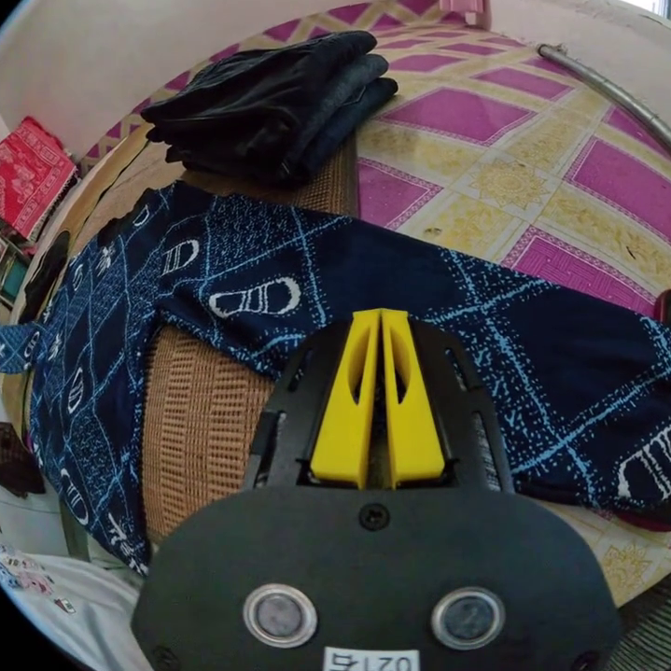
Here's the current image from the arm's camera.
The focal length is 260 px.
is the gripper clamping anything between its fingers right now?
no, the fingers look closed with nothing clearly held between them.
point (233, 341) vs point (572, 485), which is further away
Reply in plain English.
Measured from the camera, the farther of point (233, 341) and point (572, 485) is point (233, 341).
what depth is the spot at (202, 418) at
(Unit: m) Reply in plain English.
In this image, the depth of the spot at (202, 418) is roughly 0.198 m.
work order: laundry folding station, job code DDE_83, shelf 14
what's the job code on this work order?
the job code is DDE_83.
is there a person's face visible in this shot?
no, there's no face in view.
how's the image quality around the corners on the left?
dark and curved, like a fisheye lens
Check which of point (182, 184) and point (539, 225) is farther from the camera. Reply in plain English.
Out of point (182, 184) and point (539, 225), the one further from the camera is point (182, 184).
